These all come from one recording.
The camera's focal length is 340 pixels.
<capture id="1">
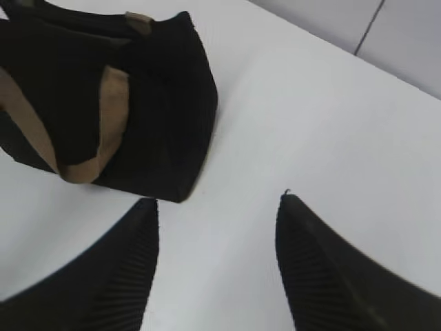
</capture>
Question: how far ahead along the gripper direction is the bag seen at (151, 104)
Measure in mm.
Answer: 200 millimetres

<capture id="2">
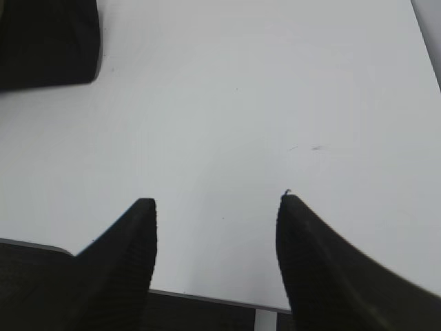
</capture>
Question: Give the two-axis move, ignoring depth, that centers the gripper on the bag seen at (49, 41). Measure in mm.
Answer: left: 182 millimetres, up: 29 millimetres

